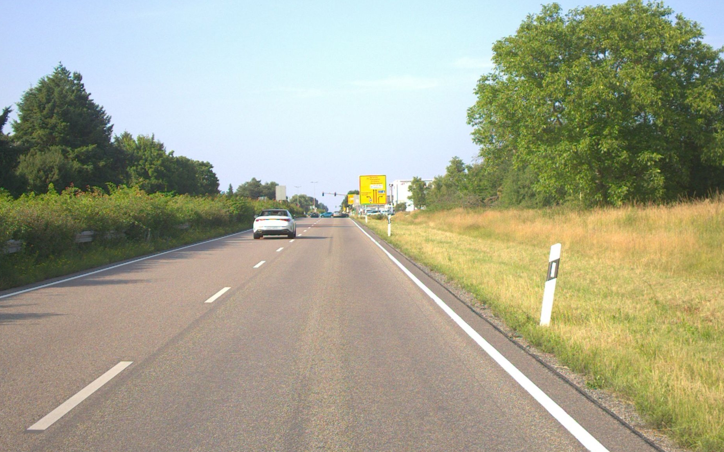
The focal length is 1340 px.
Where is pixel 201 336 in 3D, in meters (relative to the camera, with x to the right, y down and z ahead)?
(-1.83, 1.26, 15.33)

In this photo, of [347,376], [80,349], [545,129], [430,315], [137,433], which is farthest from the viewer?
[545,129]

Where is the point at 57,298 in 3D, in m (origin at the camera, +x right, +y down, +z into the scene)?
(-4.97, 1.17, 21.83)

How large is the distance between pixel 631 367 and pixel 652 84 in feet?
151

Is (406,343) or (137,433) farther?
(406,343)

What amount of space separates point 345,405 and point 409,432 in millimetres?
1261

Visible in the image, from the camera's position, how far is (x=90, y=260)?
1251 inches

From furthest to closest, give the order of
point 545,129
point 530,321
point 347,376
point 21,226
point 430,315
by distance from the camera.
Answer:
point 545,129, point 21,226, point 430,315, point 530,321, point 347,376

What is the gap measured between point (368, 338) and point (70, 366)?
393 cm

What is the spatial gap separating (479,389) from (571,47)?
49.7 m

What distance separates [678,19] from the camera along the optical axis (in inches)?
2288

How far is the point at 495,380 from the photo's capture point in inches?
465

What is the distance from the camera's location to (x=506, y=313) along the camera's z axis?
753 inches

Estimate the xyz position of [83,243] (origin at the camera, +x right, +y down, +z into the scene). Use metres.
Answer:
(-7.12, 0.45, 34.30)

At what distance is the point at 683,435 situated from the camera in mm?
8900

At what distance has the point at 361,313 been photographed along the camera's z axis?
18856 millimetres

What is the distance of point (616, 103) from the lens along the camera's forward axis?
188 ft

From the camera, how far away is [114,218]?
3819cm

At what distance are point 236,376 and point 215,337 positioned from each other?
3.52 m

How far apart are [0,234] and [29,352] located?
11.7m

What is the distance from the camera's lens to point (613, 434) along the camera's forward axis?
29.4ft

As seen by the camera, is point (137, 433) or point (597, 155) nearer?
point (137, 433)

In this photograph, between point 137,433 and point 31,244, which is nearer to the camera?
point 137,433
